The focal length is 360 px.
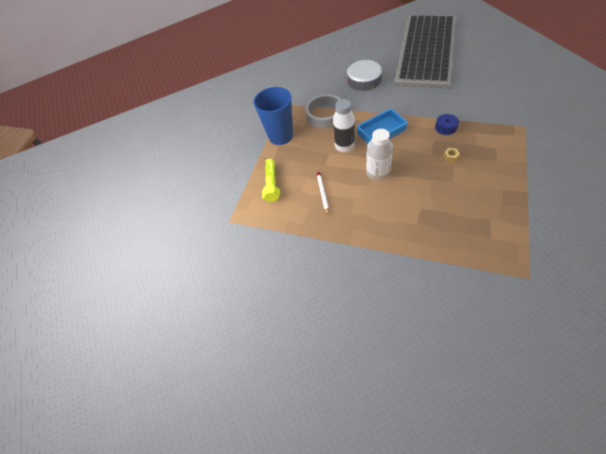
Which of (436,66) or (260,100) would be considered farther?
(436,66)

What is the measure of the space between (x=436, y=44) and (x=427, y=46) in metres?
0.023

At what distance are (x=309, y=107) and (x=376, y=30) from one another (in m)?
0.380

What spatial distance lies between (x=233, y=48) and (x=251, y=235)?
2.225 meters

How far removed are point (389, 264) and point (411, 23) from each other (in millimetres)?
744

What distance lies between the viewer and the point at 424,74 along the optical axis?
87.6 cm

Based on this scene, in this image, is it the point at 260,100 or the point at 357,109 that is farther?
the point at 357,109

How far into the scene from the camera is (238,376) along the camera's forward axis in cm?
56.1

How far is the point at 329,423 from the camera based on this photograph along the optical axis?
511mm

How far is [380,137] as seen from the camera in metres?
0.659

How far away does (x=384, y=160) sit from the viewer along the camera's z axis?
0.687m

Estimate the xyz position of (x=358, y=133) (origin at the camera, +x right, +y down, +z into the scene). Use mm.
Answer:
(124, -209, 810)

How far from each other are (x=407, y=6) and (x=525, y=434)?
3.654ft

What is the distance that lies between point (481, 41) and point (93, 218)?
1.042 meters

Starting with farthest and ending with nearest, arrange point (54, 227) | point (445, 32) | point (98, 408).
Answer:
point (445, 32), point (54, 227), point (98, 408)

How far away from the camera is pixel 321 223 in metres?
0.696

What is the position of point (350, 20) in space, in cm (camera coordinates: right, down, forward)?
(33.2, -143.8, 251.6)

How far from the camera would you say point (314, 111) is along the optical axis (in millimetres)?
876

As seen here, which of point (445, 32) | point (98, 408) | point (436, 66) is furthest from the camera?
point (445, 32)

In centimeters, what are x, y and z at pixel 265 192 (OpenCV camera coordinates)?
(-7.4, -6.8, 71.5)

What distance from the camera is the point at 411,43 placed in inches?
37.41

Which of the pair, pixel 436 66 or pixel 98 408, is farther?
pixel 436 66

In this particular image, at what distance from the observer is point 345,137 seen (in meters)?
0.755
